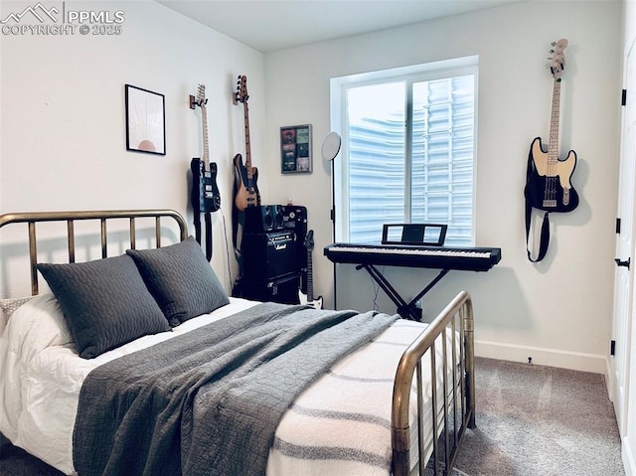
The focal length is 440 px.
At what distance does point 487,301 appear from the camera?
3.18 metres

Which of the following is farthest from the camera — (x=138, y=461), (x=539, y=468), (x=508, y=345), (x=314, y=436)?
(x=508, y=345)

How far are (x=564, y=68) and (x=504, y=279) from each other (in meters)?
1.46

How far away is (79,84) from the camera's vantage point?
2406 mm

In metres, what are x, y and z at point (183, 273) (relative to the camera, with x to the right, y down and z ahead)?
(-0.72, 0.19, 2.34)

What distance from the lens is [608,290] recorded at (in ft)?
9.26

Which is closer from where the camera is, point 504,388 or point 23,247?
point 23,247

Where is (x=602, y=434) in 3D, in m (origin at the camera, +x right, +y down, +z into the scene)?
(1.37, 0.95, 2.11)

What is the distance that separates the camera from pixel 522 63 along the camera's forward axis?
2.98 metres

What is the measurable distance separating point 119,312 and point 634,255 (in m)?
2.22

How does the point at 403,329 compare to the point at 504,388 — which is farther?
the point at 504,388

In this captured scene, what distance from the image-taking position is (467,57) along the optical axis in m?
3.16

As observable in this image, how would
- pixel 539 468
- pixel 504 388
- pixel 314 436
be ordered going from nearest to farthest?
pixel 314 436, pixel 539 468, pixel 504 388

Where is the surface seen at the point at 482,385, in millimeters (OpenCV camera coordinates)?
(1014, 906, 2689)

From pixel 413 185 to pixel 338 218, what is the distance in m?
0.70

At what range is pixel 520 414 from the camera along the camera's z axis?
231 centimetres

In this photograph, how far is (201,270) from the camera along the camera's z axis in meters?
2.47

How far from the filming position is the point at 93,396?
1.56 metres

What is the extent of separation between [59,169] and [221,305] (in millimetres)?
1127

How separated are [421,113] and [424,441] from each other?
269 centimetres

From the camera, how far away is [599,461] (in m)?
1.89

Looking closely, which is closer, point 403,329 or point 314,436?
point 314,436

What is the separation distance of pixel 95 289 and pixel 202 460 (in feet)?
3.20
